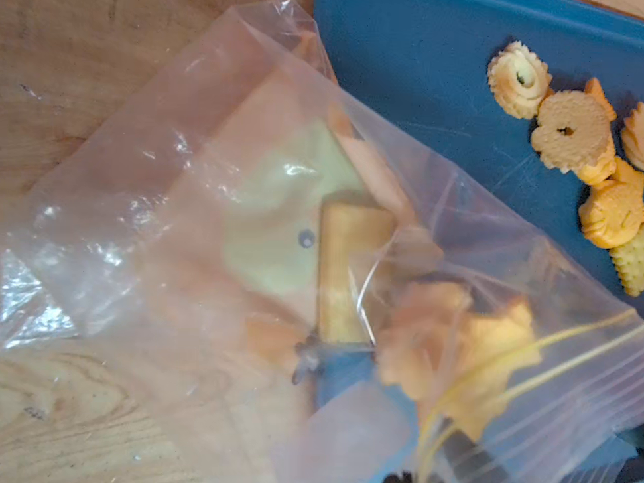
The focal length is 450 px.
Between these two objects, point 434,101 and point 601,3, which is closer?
point 434,101

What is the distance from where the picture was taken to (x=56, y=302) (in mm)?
186

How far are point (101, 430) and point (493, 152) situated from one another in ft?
0.687

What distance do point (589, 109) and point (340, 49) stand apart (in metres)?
0.136

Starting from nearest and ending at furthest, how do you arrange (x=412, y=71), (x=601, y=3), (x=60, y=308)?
(x=60, y=308)
(x=412, y=71)
(x=601, y=3)

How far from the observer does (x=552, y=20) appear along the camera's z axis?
25.0cm

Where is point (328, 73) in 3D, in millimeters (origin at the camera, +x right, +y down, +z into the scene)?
(5, -71, 207)

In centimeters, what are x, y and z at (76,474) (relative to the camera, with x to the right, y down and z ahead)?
(-8.4, 7.8, 18.2)

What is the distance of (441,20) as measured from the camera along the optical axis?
0.232 m

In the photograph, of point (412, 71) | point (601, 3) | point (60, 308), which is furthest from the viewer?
point (601, 3)

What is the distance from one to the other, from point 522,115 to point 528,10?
0.064m

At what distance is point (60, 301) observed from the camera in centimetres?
18.5

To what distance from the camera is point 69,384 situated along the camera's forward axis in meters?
0.185

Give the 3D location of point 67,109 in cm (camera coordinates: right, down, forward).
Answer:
(-9.2, -4.6, 19.3)

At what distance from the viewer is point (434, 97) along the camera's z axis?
8.84 inches

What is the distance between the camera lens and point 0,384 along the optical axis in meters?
0.180

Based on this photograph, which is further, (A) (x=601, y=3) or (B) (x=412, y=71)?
(A) (x=601, y=3)

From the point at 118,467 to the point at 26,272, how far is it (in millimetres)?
74

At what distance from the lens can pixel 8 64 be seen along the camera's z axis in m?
0.190

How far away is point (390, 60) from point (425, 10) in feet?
0.122

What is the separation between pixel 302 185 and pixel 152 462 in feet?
0.377

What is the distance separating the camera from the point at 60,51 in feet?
0.638
